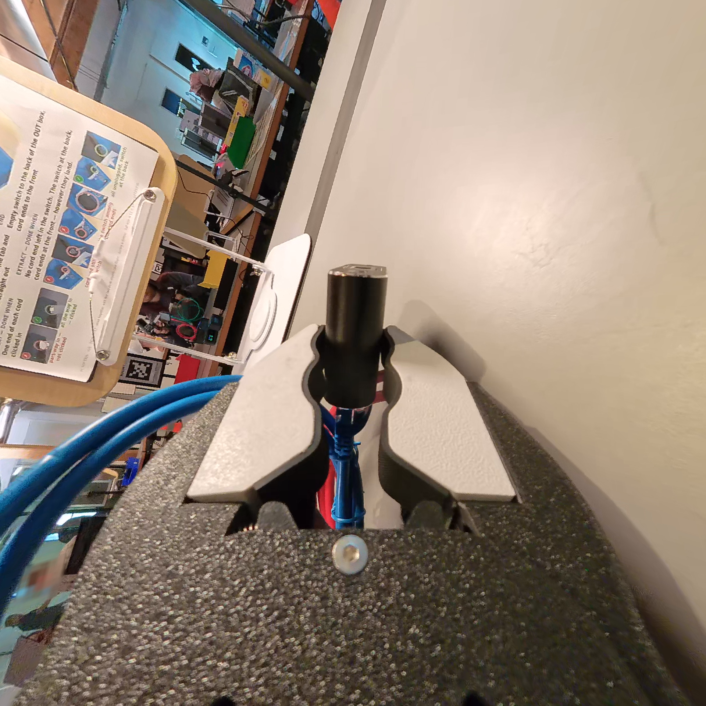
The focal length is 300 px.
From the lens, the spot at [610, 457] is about 0.096 m away.
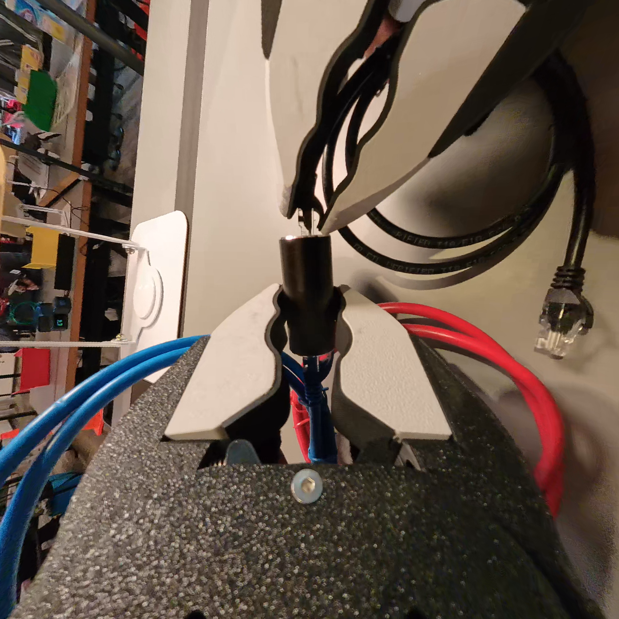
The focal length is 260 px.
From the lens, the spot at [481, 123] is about 0.144 m away.
